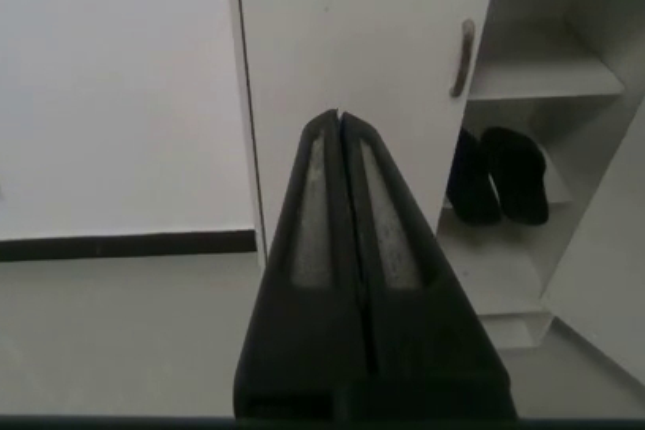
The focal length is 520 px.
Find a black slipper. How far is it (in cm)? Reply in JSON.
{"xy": [511, 150], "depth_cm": 97.5}
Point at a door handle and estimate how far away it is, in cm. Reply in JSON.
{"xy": [468, 24], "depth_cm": 59.3}
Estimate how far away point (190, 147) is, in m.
1.12
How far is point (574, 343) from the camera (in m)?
1.16
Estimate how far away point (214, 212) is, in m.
1.26
